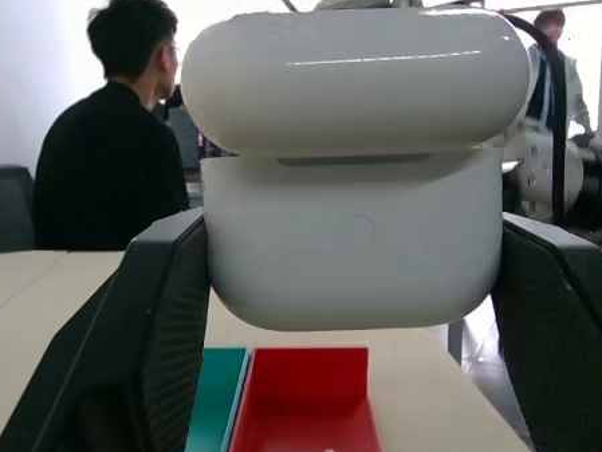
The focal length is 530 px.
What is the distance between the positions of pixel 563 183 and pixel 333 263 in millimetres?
261

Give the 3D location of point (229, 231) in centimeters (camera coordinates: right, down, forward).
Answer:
(-1.2, 0.1, 8.8)

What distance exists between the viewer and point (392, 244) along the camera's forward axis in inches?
3.40

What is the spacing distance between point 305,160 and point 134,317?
1.38 inches

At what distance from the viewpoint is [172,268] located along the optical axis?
7.6 centimetres

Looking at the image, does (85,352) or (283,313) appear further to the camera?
(283,313)

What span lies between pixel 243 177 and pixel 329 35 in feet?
0.087

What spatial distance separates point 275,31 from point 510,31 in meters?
0.034

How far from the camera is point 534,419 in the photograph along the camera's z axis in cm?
7.9

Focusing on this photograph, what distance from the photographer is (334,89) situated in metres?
0.073

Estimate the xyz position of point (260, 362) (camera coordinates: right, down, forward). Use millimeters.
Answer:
(-29, 96, 380)

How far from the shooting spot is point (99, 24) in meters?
1.022

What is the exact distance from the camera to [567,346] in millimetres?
68

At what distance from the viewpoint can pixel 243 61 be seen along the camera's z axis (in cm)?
7.3

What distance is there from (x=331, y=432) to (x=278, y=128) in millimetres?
323

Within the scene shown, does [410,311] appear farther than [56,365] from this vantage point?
Yes

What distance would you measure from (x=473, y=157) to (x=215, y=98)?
0.042 metres

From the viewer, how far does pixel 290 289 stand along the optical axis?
0.087 metres

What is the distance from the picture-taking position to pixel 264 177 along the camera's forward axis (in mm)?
85

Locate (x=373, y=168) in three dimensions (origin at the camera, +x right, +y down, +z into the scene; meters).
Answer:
(0.011, -0.009, 0.085)
